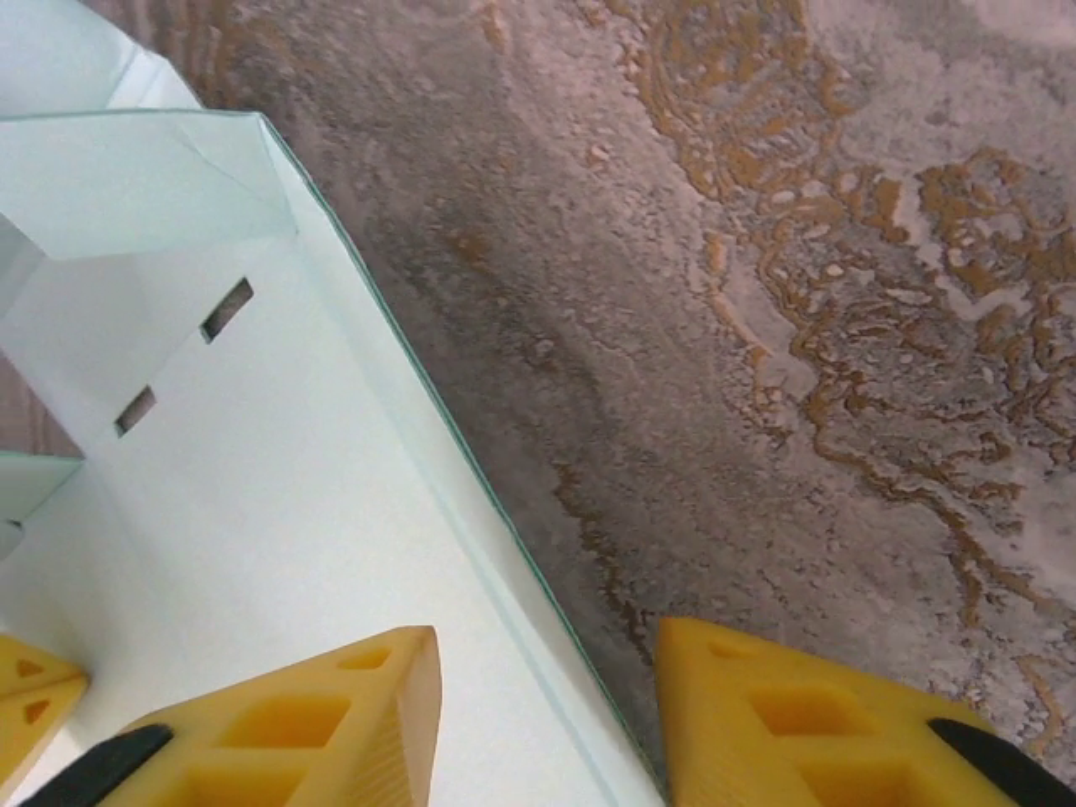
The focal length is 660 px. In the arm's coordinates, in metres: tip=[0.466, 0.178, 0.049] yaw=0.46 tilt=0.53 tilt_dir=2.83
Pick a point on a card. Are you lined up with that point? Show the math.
Card: at (253, 471)
Spot straight below the gripper: (609, 582)
Offset right in the image: about -0.085 m
Offset up in the image: about 0.017 m
Image right, in the arm's axes = (cos(yaw), sin(yaw)) = (cos(0.46), sin(0.46)) = (0.896, 0.444)
Image up, in the arm's axes = (-sin(yaw), cos(yaw)) = (-0.444, 0.896)
Move = offset right * image right + offset up * image up = -0.085 * (0.896, 0.444) + 0.017 * (-0.444, 0.896) = (-0.084, -0.023) m
Target = tip + move = (0.466, 0.178) + (-0.084, -0.023) = (0.382, 0.155) m
Distance to move = sqrt((-0.084)^2 + (-0.023)^2) = 0.087 m
Lined up (within 0.02 m)? 0.087 >= 0.02, so no
